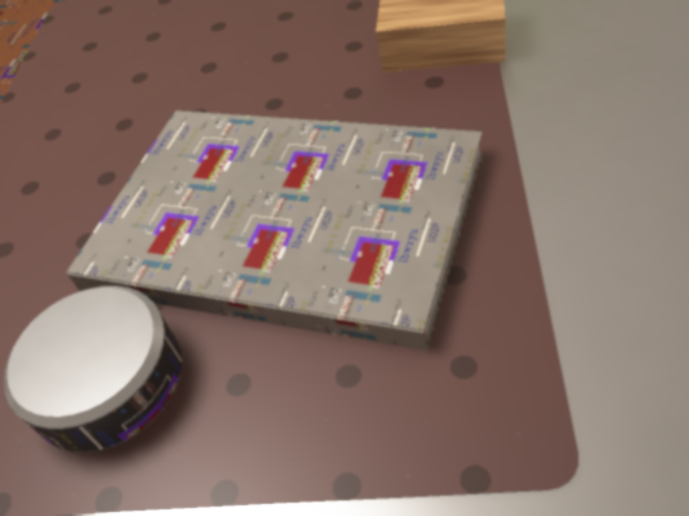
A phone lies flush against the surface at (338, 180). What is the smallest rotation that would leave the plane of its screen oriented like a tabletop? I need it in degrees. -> 0 degrees
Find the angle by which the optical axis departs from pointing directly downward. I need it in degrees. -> 41 degrees
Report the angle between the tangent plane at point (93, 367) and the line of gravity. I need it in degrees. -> 90 degrees
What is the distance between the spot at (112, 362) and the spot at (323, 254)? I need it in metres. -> 0.12 metres
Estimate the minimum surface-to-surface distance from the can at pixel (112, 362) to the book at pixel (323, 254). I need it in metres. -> 0.01 metres
